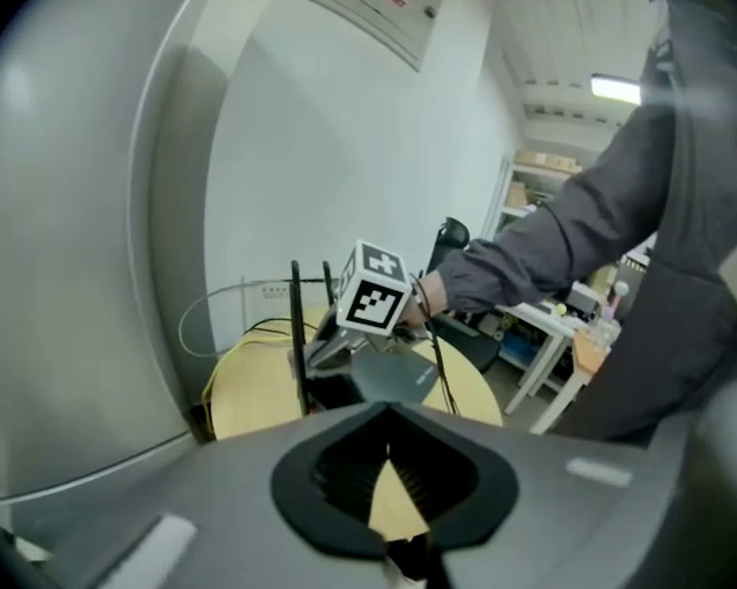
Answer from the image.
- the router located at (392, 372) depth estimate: 36.0cm
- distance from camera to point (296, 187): 49.4cm
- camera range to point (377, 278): 20.2cm
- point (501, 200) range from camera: 146.6cm
